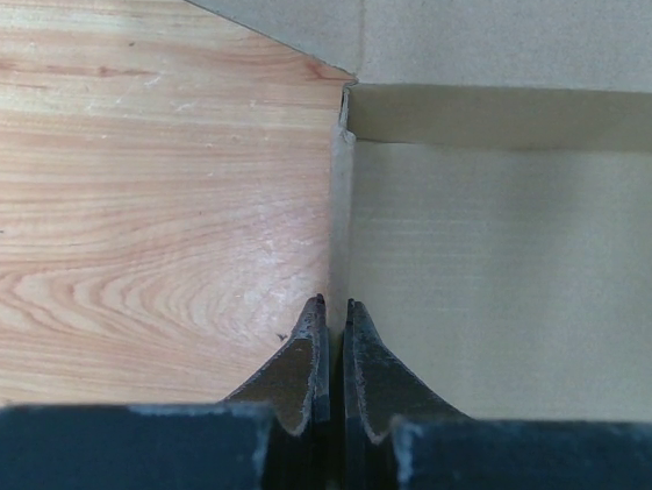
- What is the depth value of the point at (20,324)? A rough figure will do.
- 8 in
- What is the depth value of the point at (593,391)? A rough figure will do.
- 7 in
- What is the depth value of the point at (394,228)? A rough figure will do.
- 7 in
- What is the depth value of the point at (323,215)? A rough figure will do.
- 7 in
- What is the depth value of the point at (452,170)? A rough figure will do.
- 7 in
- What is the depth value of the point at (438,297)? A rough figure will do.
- 7 in
